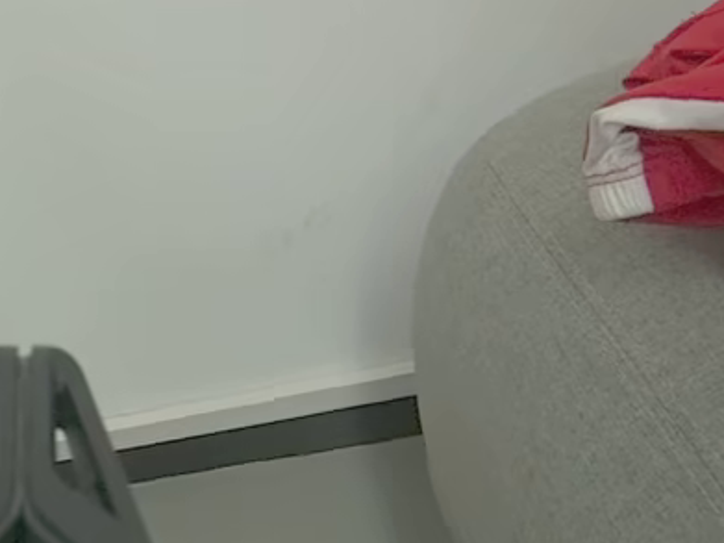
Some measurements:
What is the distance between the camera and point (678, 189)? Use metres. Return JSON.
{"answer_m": 0.344}
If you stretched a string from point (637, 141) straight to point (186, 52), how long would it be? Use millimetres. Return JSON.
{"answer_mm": 325}
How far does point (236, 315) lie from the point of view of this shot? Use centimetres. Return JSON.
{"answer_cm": 69.8}
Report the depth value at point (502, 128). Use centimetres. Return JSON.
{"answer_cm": 50.3}
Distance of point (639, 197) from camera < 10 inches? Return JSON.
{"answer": false}
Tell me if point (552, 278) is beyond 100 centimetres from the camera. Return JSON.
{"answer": false}
